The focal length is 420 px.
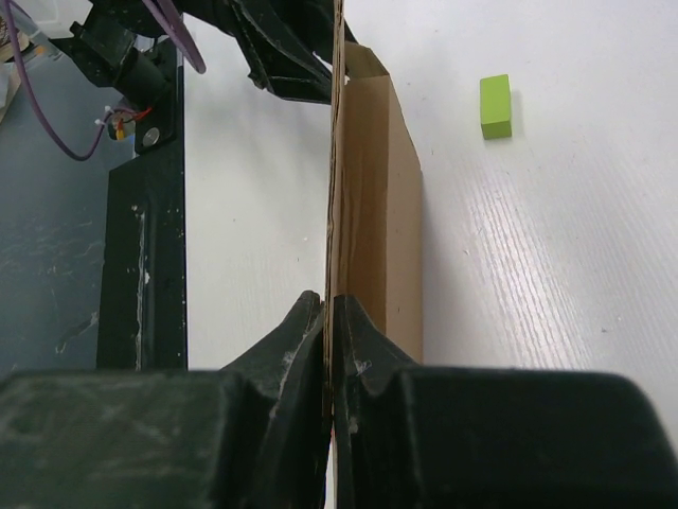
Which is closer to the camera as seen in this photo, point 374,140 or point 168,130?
point 374,140

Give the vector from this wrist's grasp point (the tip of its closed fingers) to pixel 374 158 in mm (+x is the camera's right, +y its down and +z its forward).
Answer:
(24, -71, 84)

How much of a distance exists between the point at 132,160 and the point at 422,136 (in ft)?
1.36

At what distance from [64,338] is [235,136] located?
340 millimetres

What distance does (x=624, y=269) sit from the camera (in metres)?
0.31

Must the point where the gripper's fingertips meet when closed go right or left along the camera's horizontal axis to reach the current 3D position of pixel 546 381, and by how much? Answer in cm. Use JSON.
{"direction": "right", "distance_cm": 1.9}

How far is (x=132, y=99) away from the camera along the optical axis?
22.88 inches

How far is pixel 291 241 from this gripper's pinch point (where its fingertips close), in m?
0.29

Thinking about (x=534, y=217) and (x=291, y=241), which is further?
(x=291, y=241)

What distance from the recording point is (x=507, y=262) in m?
0.34

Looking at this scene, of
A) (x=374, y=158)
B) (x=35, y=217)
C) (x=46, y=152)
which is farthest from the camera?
(x=46, y=152)

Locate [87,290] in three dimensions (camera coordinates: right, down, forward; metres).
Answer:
(-0.325, 0.051, 0.539)

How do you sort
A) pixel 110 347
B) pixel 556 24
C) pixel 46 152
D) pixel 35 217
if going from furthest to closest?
pixel 46 152
pixel 35 217
pixel 110 347
pixel 556 24

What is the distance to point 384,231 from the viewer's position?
219 mm

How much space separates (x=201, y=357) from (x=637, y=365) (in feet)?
1.25

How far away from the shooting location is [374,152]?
0.24 metres

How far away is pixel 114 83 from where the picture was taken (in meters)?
0.55

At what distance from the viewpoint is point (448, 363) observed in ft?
1.09

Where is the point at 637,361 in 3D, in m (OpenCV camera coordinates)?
(0.209, 0.076, 0.285)

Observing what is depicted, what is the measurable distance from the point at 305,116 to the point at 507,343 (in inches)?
12.88

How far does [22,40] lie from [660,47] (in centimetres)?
109.9

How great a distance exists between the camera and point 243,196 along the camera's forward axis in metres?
0.48

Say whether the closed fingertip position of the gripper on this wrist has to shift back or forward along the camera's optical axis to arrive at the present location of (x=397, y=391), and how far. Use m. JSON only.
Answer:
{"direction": "back", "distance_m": 0.116}

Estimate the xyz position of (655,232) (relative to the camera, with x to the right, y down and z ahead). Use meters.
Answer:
(0.237, -0.014, 0.306)

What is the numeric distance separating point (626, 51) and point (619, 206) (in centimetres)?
14.6

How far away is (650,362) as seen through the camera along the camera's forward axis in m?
0.28

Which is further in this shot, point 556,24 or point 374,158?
point 556,24
